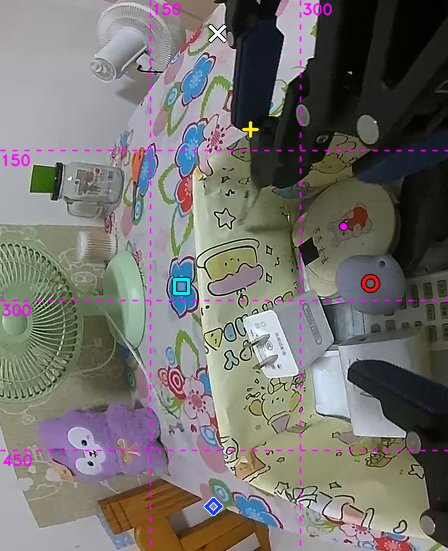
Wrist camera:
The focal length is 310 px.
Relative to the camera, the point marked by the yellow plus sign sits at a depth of 13.7 cm.
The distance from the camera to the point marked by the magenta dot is 18.2 cm.
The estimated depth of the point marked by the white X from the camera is 33.6 cm.
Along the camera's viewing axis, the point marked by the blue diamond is 55.5 cm out.
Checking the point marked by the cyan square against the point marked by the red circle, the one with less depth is the point marked by the red circle.
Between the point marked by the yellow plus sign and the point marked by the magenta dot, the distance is 8.8 cm.
